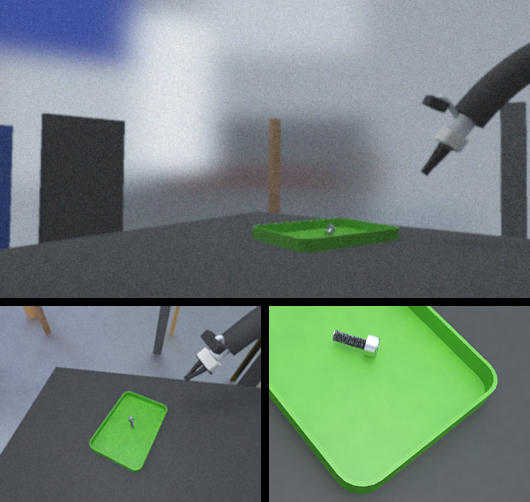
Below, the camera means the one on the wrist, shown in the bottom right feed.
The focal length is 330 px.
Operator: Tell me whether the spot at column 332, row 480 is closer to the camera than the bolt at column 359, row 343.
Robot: Yep.
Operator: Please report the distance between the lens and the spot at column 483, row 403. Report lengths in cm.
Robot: 35.0 centimeters.
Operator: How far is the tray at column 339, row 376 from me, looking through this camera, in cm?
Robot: 33.4 centimeters.
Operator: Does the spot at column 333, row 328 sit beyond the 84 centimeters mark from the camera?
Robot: Nope.
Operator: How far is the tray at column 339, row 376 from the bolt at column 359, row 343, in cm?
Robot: 4.0 centimeters.
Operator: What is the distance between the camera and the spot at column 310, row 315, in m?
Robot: 0.366 meters.
